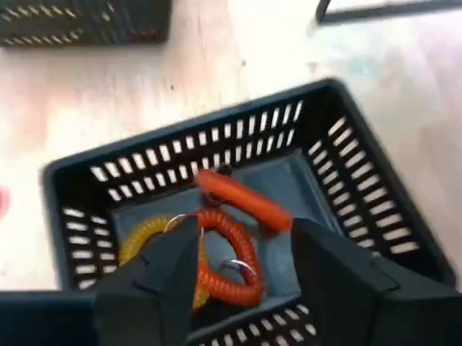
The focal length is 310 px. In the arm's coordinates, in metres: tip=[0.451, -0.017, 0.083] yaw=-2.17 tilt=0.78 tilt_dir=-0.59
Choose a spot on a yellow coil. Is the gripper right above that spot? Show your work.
Yellow coil: at (151, 227)
Where the gripper would land: (236, 256)
Error right in the image ≈ -0.047 m
Error up in the image ≈ 0.017 m
Image right, in the arm's axes = (cos(yaw), sin(yaw)) = (cos(-2.17), sin(-2.17)) = (-0.564, -0.826)
Image up, in the arm's axes = (-sin(yaw), cos(yaw)) = (0.826, -0.564)
Move = error right · image right + error up · image up = -0.047 · (-0.564, -0.826) + 0.017 · (0.826, -0.564) = (0.041, 0.029) m
Goal = tip + move = (0.451, -0.017) + (0.041, 0.029) = (0.492, 0.012) m
Length of the move = √(0.041² + 0.029²) = 0.050 m
Lined up (within 0.02 m)? 0.050 ≥ 0.02, so no
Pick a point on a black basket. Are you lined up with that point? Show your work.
Black basket: at (14, 23)
Where the gripper would land: (236, 256)
Error right in the image ≈ -0.141 m
Error up in the image ≈ 0.145 m
Image right, in the arm's axes = (cos(yaw), sin(yaw)) = (cos(-2.17), sin(-2.17)) = (-0.564, -0.826)
Image up, in the arm's axes = (-sin(yaw), cos(yaw)) = (0.826, -0.564)
Move = error right · image right + error up · image up = -0.141 · (-0.564, -0.826) + 0.145 · (0.826, -0.564) = (0.199, 0.035) m
Goal = tip + move = (0.451, -0.017) + (0.199, 0.035) = (0.650, 0.018) m
Length of the move = √(0.199² + 0.035²) = 0.202 m
Lined up (within 0.02 m)? 0.202 ≥ 0.02, so no
